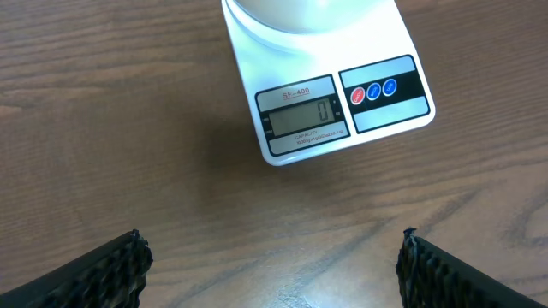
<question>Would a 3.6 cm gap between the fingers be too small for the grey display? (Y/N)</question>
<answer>N</answer>
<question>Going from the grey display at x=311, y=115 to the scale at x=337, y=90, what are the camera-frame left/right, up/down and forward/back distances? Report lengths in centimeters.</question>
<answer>right: 2.3 cm / up: 2.1 cm / forward: 0.4 cm</answer>
